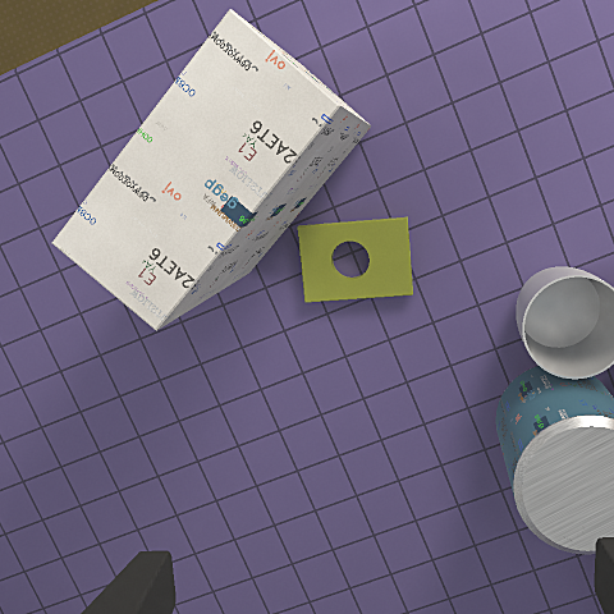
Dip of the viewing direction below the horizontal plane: 76°
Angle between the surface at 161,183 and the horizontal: 0°
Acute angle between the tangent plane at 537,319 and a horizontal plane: 0°
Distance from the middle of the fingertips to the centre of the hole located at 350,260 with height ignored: 4.6 centimeters
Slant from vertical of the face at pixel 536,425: 0°
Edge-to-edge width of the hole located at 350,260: 2.4 centimeters
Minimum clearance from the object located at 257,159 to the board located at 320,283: 0.5 centimeters
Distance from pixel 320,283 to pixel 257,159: 18.0 centimeters
